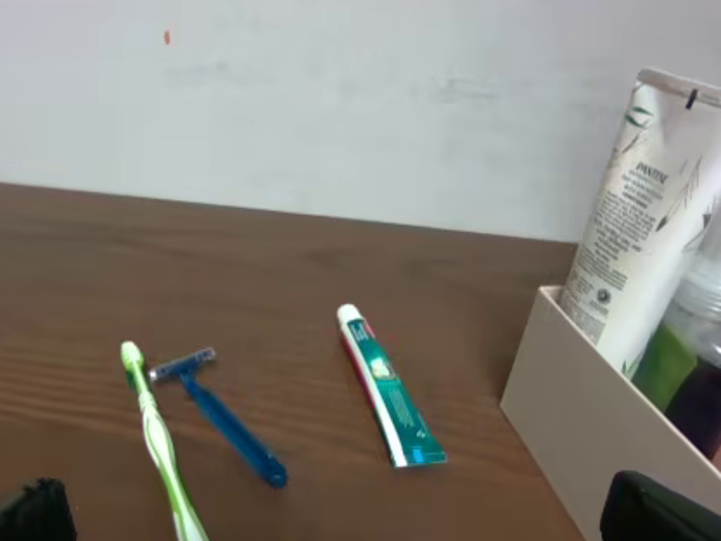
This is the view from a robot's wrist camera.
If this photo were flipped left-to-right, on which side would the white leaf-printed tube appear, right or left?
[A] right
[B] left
B
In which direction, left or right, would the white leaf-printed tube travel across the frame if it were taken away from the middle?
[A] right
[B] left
A
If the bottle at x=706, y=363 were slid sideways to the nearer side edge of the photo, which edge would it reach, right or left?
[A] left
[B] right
B
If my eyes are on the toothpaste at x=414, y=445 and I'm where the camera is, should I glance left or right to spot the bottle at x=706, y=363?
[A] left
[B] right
B
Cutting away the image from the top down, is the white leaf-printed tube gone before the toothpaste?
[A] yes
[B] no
A
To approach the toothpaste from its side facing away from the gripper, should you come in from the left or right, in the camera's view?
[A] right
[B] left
A
